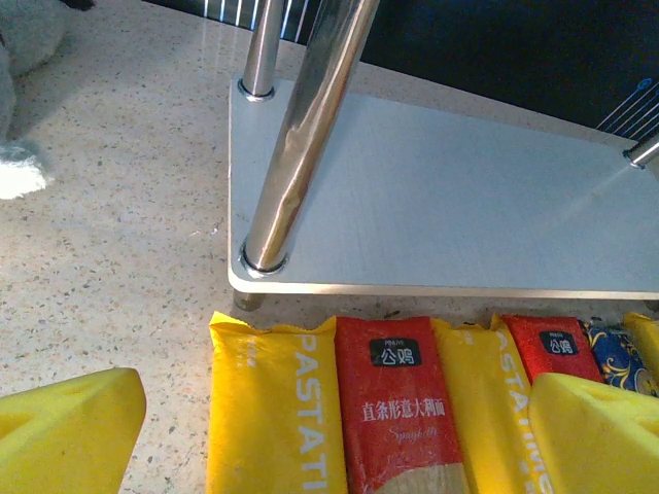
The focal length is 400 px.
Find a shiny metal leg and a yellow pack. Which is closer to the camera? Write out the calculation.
Shiny metal leg: at (344, 21), depth ≈ 12.9 cm
Yellow pack: at (275, 442), depth ≈ 23.5 cm
Comparison: 12.9 < 23.5
Answer: shiny metal leg
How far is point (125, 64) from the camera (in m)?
0.39
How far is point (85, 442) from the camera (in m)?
0.07
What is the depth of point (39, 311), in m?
0.26
